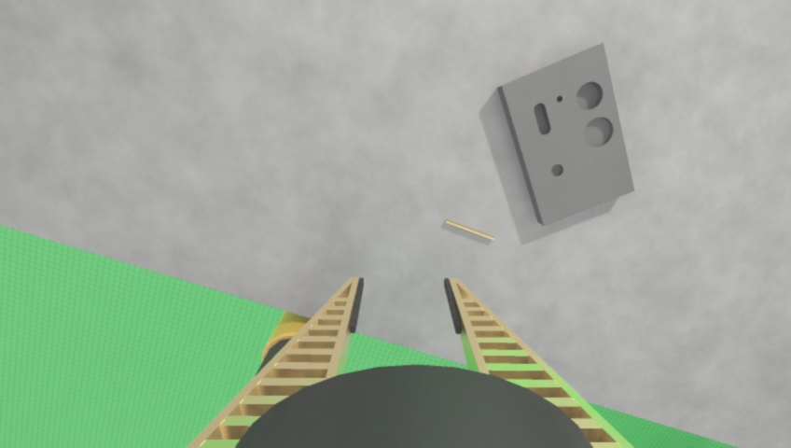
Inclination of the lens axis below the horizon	74 deg
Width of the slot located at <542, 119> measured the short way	1.3 cm
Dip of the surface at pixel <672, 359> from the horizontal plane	0 deg
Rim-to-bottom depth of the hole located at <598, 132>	0.6 cm
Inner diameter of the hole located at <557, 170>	1.4 cm
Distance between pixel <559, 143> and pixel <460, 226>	14.5 cm
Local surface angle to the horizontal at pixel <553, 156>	0 deg
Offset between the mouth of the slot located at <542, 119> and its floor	1.0 cm
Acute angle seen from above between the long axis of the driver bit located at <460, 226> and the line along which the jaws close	20 deg
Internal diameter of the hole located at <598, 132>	3.3 cm
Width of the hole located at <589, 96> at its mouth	2.9 cm
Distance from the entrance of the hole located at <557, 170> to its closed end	0.6 cm
